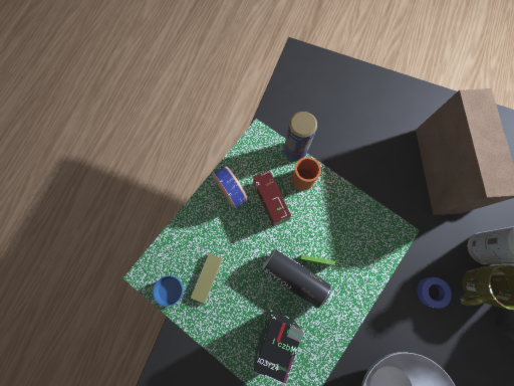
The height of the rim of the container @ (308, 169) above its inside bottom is 64 mm.
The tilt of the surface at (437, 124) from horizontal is 90°.
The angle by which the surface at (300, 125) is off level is 0°.
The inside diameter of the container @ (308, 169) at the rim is 44 mm.
